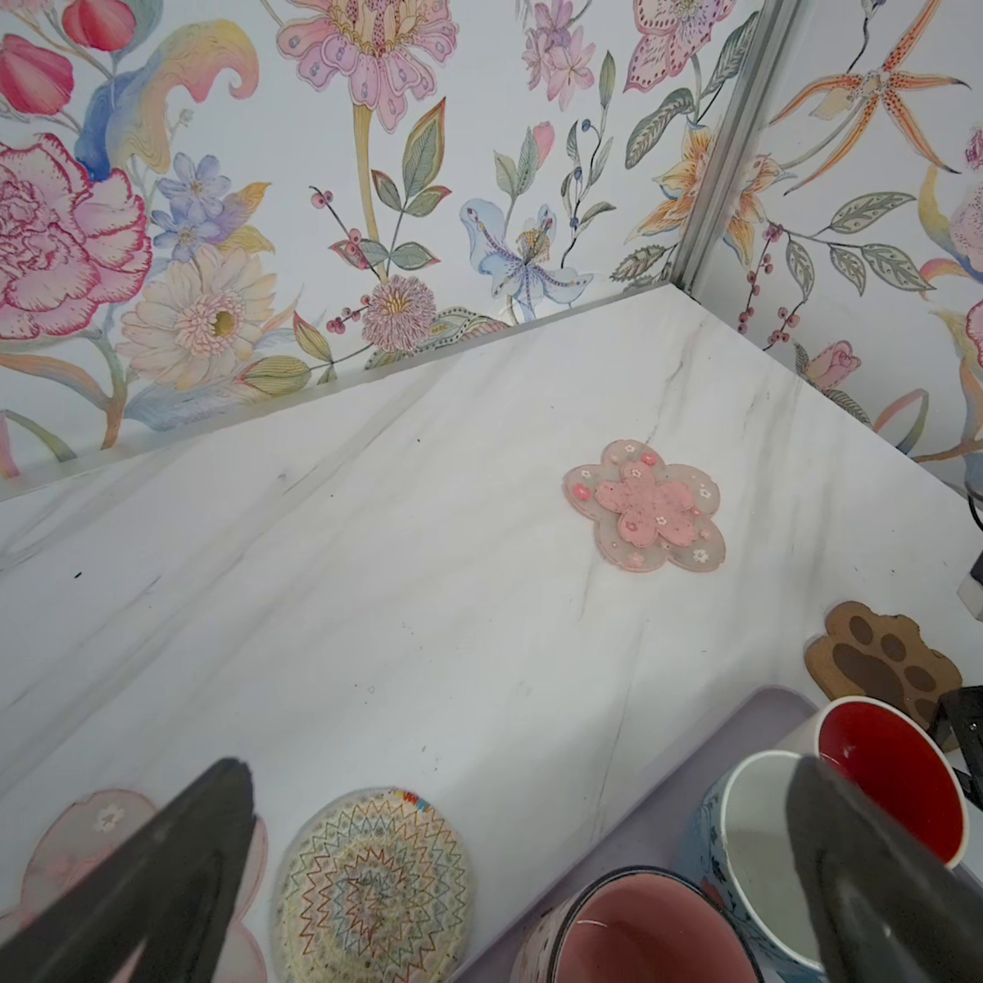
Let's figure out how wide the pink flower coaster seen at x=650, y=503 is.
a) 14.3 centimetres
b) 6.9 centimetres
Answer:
a)
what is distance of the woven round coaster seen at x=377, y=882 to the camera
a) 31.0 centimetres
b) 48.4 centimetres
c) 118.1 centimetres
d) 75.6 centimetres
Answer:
a)
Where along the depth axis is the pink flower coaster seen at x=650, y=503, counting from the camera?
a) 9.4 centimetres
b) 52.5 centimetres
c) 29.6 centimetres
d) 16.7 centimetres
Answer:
b)
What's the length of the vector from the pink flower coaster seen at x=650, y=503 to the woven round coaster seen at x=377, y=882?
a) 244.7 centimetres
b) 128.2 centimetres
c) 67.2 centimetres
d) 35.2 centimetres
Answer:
d)
